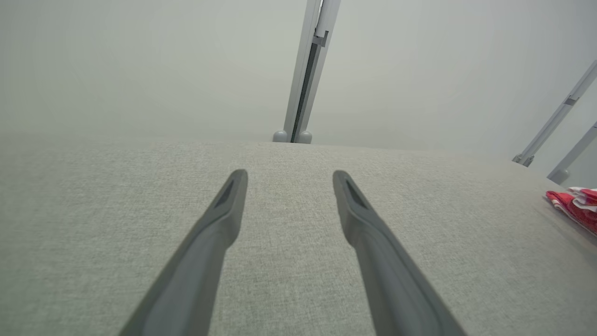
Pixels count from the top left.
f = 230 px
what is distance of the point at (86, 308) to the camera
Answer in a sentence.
The point at (86, 308) appears at a camera distance of 12.0 centimetres.

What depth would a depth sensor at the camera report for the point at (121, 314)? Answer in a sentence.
Looking through the camera, the point at (121, 314) is about 12.2 centimetres away.

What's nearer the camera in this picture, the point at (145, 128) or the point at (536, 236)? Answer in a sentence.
Comparing the point at (145, 128) and the point at (536, 236), the smaller distance from the camera belongs to the point at (536, 236).

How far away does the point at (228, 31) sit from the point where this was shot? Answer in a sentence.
The point at (228, 31) sits 47.4 centimetres from the camera.

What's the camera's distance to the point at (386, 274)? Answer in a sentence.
The distance from the camera to the point at (386, 274) comes out to 6.0 centimetres.

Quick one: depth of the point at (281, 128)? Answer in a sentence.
Measured from the camera, the point at (281, 128) is 63.5 centimetres away.

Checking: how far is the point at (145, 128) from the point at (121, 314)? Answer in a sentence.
Between the point at (145, 128) and the point at (121, 314), the distance is 51.9 centimetres.

